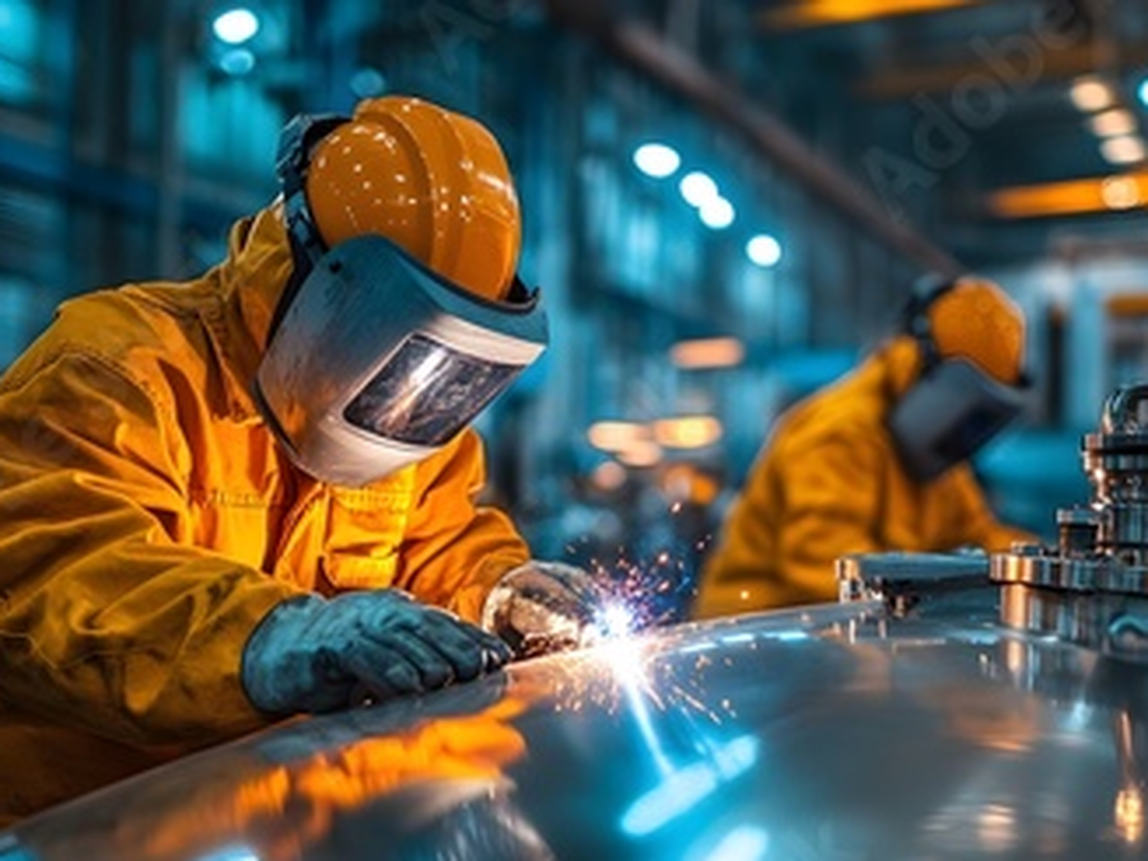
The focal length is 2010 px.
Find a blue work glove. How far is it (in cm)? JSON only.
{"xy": [358, 652], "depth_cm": 166.0}
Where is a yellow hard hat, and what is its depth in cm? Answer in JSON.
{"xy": [421, 190], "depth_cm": 207.0}
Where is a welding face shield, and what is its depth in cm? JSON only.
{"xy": [393, 288], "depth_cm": 197.2}
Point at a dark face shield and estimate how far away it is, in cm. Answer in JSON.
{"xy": [386, 362], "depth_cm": 201.5}
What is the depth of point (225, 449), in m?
2.149
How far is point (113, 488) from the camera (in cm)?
189.9
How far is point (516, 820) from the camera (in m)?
1.371
